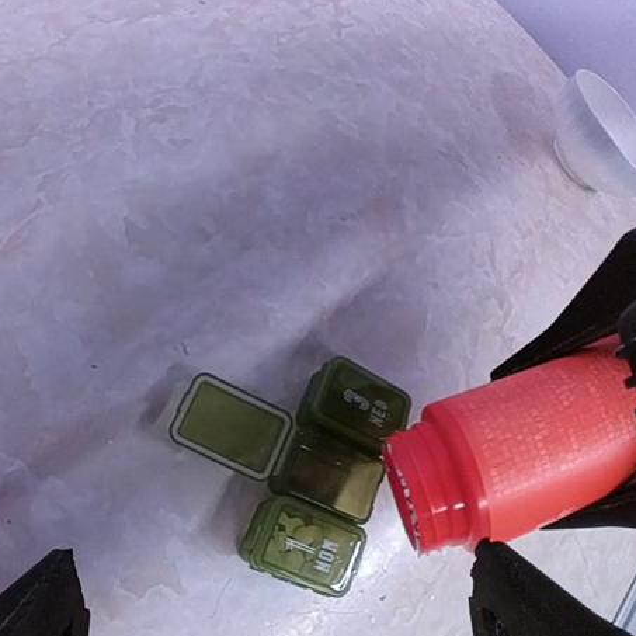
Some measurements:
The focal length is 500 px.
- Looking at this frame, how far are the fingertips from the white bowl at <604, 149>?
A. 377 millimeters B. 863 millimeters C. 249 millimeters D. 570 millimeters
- A
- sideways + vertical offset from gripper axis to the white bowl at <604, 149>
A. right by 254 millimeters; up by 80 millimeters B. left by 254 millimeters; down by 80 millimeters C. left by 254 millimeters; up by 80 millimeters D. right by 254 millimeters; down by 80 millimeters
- A
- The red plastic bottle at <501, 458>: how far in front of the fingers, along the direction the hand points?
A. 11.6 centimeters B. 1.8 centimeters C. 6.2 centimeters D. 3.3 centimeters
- D
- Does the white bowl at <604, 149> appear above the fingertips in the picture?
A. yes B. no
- A
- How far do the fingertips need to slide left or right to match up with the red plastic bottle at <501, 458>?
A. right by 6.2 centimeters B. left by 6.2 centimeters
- A
